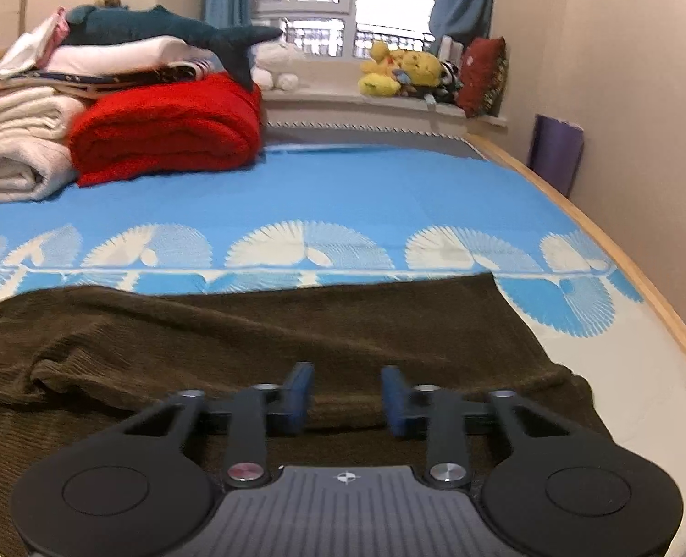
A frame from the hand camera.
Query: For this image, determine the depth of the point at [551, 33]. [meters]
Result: It's 0.982 meters away.
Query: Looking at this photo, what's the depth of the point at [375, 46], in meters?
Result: Depth: 1.257 meters.
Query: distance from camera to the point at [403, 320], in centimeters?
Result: I'd say 43.1 centimeters.
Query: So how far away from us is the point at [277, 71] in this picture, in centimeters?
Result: About 118.7 centimeters from the camera.
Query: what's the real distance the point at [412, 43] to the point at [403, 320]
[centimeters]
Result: Roughly 205.2 centimeters.
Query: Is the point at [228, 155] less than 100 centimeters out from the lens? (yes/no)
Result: yes
